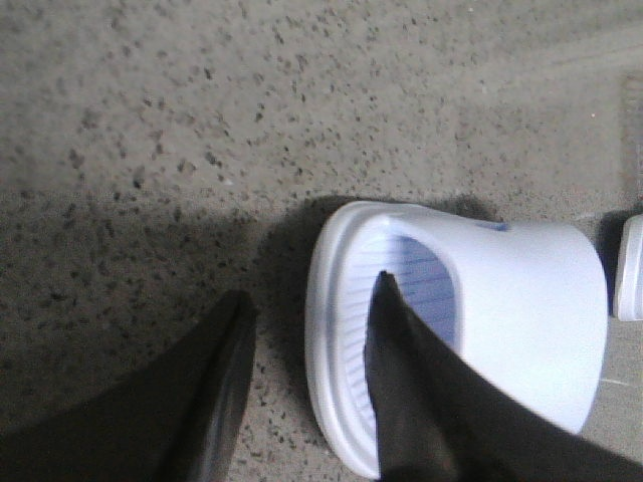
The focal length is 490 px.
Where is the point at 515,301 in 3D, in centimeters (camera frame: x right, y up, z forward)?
(6.8, -2.9, 17.3)

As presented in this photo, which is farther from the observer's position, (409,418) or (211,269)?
(211,269)

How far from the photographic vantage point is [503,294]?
0.559 ft

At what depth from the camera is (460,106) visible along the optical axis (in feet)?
0.800

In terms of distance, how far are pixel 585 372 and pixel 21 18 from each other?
213 mm

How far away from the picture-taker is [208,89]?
0.147 m

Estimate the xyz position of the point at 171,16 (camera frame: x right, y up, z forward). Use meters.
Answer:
(-0.042, 0.057, 0.139)

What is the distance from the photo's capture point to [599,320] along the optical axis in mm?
191

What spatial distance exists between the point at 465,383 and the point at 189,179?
3.76 inches

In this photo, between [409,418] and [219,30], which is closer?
[409,418]

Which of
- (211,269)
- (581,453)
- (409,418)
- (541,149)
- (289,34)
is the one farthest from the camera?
(541,149)

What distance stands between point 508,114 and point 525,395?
0.161m

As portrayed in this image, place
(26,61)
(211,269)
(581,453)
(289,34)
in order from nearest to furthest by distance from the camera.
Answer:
(581,453) < (26,61) < (211,269) < (289,34)

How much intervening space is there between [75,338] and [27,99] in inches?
2.24

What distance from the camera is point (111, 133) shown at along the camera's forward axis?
0.127 meters

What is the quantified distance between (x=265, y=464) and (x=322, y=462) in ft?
0.084

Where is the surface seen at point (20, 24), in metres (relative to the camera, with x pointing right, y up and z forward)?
(-0.069, 0.044, 0.113)

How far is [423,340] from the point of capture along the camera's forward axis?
0.089 meters

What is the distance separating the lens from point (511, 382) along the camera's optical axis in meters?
0.174

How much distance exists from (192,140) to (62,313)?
0.187ft

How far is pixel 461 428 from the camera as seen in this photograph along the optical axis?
0.217 ft

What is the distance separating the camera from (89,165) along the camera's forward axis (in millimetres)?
123
